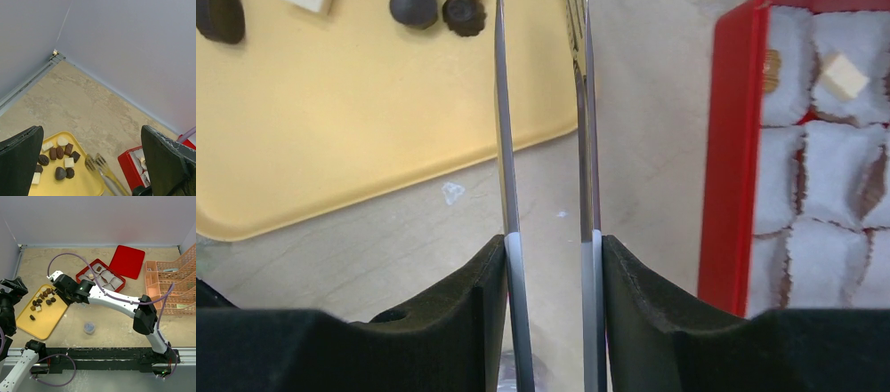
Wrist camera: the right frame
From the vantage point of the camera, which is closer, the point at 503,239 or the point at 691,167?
the point at 503,239

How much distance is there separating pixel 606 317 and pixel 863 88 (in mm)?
298

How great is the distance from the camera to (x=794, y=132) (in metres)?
0.284

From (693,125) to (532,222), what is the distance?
14.6cm

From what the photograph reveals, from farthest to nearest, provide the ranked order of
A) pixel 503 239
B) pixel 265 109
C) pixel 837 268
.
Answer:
pixel 837 268, pixel 265 109, pixel 503 239

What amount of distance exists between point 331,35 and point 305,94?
4.5cm

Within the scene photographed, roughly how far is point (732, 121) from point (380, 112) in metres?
0.247

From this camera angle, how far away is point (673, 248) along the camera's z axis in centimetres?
30.9

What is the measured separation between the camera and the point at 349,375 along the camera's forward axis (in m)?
0.041

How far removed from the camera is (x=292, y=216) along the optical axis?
11.35 inches

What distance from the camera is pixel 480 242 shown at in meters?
0.302

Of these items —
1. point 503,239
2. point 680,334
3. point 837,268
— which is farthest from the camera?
point 837,268

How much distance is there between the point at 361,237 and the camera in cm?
29.7

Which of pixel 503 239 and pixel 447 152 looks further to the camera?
pixel 447 152

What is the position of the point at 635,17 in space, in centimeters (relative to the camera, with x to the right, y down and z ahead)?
(6.8, -13.0, 28.2)

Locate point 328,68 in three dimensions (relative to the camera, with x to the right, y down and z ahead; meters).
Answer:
(-0.150, -0.089, 0.275)

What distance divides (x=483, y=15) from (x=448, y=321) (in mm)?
249

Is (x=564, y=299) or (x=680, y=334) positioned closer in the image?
(x=680, y=334)

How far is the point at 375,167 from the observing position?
0.941 ft

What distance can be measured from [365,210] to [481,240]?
8.9 centimetres

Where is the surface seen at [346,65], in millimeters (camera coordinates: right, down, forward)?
(-137, -91, 276)

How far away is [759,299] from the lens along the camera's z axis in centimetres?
30.4

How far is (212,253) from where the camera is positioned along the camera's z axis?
0.294m
